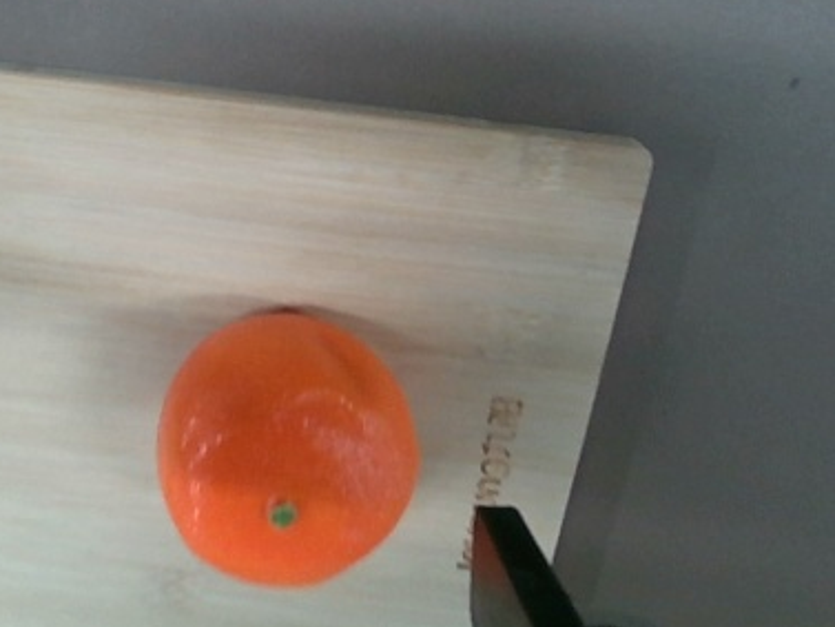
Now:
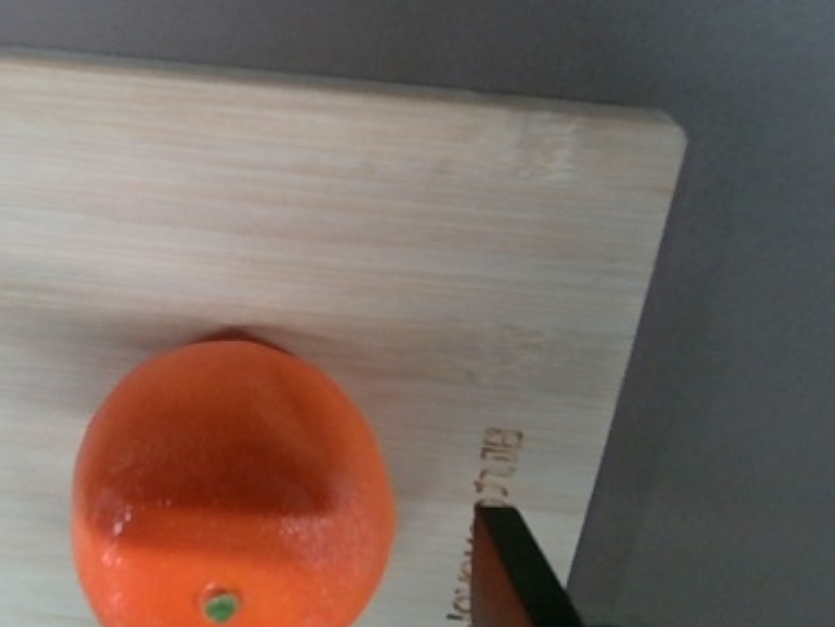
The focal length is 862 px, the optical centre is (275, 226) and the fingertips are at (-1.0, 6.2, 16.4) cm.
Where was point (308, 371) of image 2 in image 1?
[350, 339]
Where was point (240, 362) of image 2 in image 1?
[296, 328]
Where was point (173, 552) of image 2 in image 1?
[243, 474]
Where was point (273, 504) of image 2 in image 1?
[325, 433]
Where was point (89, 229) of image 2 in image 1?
[176, 222]
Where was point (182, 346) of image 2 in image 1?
[248, 318]
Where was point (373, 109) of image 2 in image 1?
[406, 131]
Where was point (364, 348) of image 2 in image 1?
[394, 327]
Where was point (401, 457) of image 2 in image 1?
[422, 420]
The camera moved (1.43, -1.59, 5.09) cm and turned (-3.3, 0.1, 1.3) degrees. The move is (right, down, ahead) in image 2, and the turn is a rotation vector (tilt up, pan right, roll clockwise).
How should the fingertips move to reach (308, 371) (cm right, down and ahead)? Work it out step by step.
Same point in image 1: (350, 339)
Lens distortion: small
Without the rotation = (350, 339) rotated by (3.3, -0.1, -1.3) degrees = (350, 287)
Disparity in y = 287 - 371 = -84 px
Pixels from centre = 287 - 226 = 61 px
Depth = (focal length * move down - pixels from centre * move ahead) / disparity = (862 * (-1.59) - 61 * 5.09) / (-84) = (-1370.58 - 310.49) / (-84) = -1681.07 / (-84) = 20.0 cm
Right of the camera = (x - centre x) * depth / focal length = (308 - 275) * 20.0 / 862 = 0.8 cm
Down from the camera = (y - centre y) * depth / focal length = (371 - 226) * 20.0 / 862 = 3.4 cm
From the fingertips = (right, down, depth) - fingertips = (0.8, 3.4, 20.0) - (-1.0, 6.2, 16.4) = (1.8, -2.8, 3.6) cm
Would closing now pinch that exact spot? no
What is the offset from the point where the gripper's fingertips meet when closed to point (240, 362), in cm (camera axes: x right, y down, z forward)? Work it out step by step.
Same point in image 1: (296, 328)
Lens distortion: small
Without the rotation = (296, 328) rotated by (3.3, -0.1, -1.3) degrees = (296, 277)
Disparity in y = 277 - 362 = -85 px
Pixels from centre = 277 - 226 = 51 px
Depth = (focal length * move down - pixels from centre * move ahead) / disparity = (862 * (-1.59) - 51 * 5.09) / (-85) = (-1370.58 - 259.59) / (-85) = -1630.17 / (-85) = 19.2 cm
Right of the camera = (x - centre x) * depth / focal length = (240 - 275) * 19.2 / 862 = -0.8 cm
Down from the camera = (y - centre y) * depth / focal length = (362 - 226) * 19.2 / 862 = 3.0 cm
From the fingertips = (right, down, depth) - fingertips = (-0.8, 3.0, 19.2) - (-1.0, 6.2, 16.4) = (0.2, -3.2, 2.8) cm
Would closing now pinch that exact spot? no
